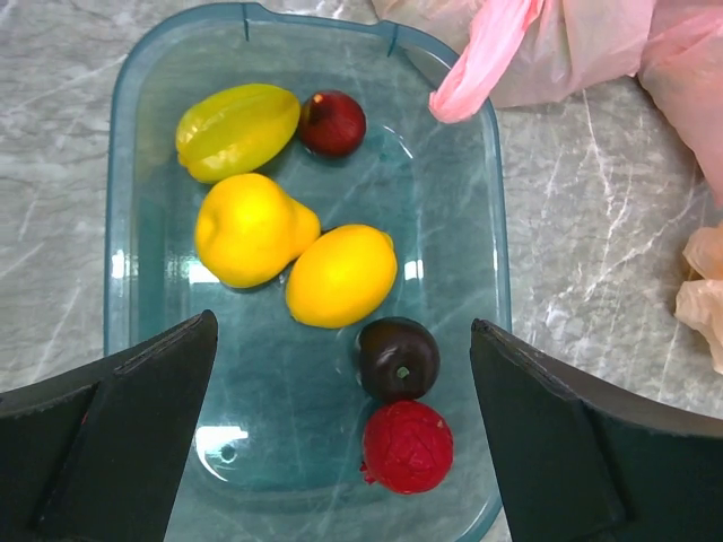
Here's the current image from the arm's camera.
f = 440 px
What's the camera depth reading for the dark round fruit seen at (x=398, y=358)? Tell me briefly. Around 306 mm.
closer one? the spot at pixel (x=319, y=81) / the yellow pear-shaped fruit seen at (x=246, y=229)
Tell me briefly. The yellow pear-shaped fruit seen at (x=246, y=229).
how far away is the oval lemon seen at (x=341, y=274) from the camera in this shot
Answer in a sentence. Its depth is about 297 mm.
distance camera the spot at pixel (x=496, y=78)
Tell me briefly. Close to 295 mm.
Tell me if the spot at pixel (x=475, y=260) is beyond 200 mm from the camera. yes
Estimate depth: the spot at pixel (x=101, y=273). Answer in a sentence. That's 319 mm.
The spot at pixel (x=386, y=141) or the spot at pixel (x=645, y=254), farther from camera? Answer in a sentence. That would be the spot at pixel (x=645, y=254).
